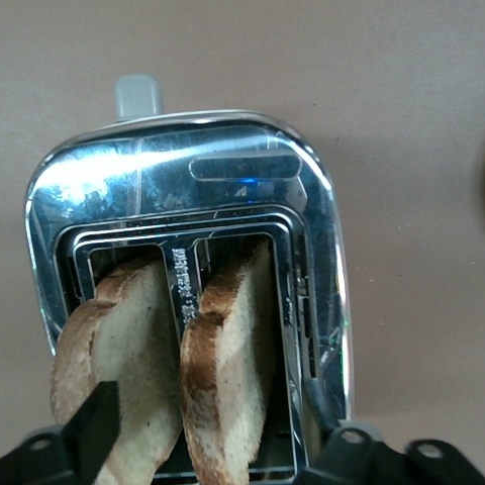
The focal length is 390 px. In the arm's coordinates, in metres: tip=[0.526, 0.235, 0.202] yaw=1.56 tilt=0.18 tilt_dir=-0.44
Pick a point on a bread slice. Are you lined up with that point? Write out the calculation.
Bread slice: at (226, 346)
Going straight down, the gripper lands at: (211, 394)
Offset right in the image ~ 0.006 m
Offset up in the image ~ 0.018 m
Image right, in the arm's axes = (cos(yaw), sin(yaw)) = (cos(1.56), sin(1.56)) = (0.011, 1.000)
Image up, in the arm's axes = (-sin(yaw), cos(yaw)) = (-1.000, 0.011)
Move = offset right * image right + offset up * image up = 0.006 * (0.011, 1.000) + 0.018 * (-1.000, 0.011) = (-0.018, 0.006) m
Target = tip + move = (0.526, 0.235) + (-0.018, 0.006) = (0.508, 0.241) m
Distance to move = sqrt((-0.018)**2 + 0.006**2) = 0.019 m
Lined up (within 0.02 m)? 0.019 < 0.02, so yes
